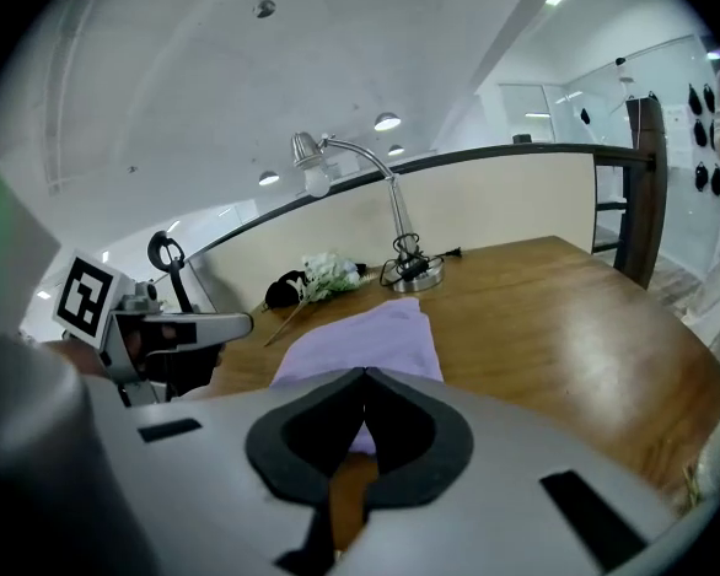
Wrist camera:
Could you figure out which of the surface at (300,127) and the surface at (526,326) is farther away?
The surface at (300,127).
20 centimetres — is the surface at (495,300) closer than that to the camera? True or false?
False.
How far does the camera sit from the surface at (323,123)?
337 centimetres.
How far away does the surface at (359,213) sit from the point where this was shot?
52 centimetres.
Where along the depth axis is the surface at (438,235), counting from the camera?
50 centimetres.
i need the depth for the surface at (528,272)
31 centimetres.
